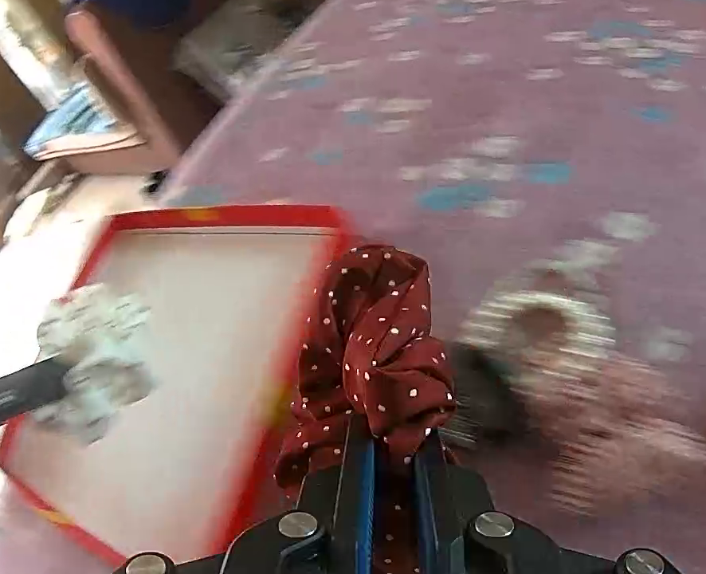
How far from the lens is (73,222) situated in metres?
2.411

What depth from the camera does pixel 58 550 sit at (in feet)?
0.915

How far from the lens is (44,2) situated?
2.600 metres

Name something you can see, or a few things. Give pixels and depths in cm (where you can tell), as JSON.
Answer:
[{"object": "dark red dotted scrunchie", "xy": [374, 340], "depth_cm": 12.5}, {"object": "purple bedspread", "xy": [553, 109], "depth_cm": 34.3}, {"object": "striped ring", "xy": [542, 321]}]

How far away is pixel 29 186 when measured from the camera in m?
2.685

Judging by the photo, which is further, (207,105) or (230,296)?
(207,105)

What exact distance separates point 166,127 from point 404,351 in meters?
1.912

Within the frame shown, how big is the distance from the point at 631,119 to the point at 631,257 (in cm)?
13.1

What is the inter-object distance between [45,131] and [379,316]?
3.140 m

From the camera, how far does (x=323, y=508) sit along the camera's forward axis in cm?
8.6

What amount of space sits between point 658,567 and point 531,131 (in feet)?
1.099

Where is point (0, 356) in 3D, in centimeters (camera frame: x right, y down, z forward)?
(-181.1, 33.7, 201.1)

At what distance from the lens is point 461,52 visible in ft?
1.436

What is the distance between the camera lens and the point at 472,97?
38.7 cm

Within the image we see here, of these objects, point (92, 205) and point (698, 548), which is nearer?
point (698, 548)

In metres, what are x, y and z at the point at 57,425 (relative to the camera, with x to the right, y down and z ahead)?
(-0.144, 0.065, 0.200)

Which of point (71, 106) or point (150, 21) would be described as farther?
point (71, 106)

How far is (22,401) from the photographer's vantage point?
0.572ft
